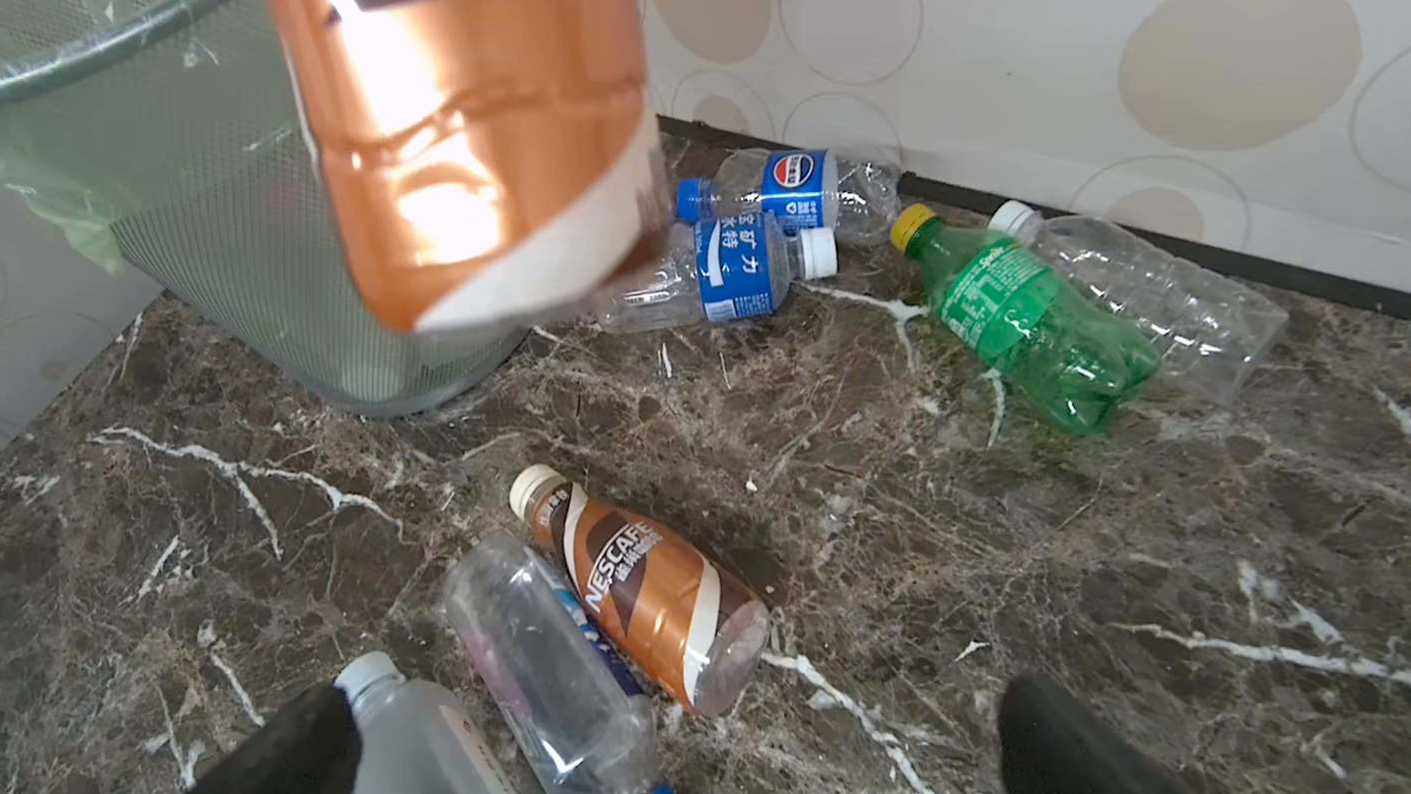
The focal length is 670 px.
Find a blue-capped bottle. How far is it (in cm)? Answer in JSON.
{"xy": [815, 188], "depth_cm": 44.3}
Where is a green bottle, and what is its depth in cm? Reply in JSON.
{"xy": [1062, 350], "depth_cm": 35.1}
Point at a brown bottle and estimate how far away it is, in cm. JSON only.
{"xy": [674, 609], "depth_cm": 30.9}
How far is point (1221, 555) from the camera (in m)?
0.33
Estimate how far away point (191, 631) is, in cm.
42.4
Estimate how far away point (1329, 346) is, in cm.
37.7
